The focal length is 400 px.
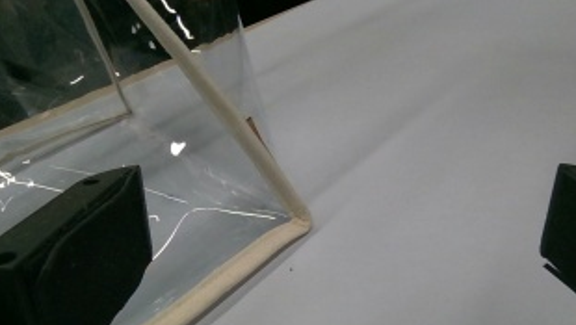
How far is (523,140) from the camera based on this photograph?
0.747ft

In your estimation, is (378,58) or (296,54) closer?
(378,58)

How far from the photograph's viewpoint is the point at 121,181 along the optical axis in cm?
8.4

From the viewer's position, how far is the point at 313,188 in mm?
226

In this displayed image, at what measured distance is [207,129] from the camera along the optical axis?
31.5 cm

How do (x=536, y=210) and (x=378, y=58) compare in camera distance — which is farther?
(x=378, y=58)

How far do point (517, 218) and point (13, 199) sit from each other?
29.9 centimetres

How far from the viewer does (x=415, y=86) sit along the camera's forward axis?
1.030ft

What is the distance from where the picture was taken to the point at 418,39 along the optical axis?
405 mm

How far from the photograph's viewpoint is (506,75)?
0.994 feet

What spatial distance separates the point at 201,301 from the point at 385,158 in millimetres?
133

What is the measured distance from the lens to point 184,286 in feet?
0.597

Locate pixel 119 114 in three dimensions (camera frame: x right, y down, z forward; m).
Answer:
(-0.148, -0.043, 0.369)

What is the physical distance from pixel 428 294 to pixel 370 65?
254 millimetres

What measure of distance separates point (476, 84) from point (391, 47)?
0.121 metres

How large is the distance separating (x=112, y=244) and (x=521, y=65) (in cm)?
33.6

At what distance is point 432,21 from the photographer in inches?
17.65

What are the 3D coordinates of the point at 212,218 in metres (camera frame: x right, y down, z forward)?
(-0.041, 0.031, 0.222)

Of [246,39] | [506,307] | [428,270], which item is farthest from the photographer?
[246,39]

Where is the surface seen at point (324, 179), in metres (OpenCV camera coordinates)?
(0.021, 0.010, 0.232)

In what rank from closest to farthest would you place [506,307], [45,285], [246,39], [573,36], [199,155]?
[45,285], [506,307], [199,155], [573,36], [246,39]

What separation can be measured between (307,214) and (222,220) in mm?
49

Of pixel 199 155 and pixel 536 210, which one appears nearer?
pixel 536 210
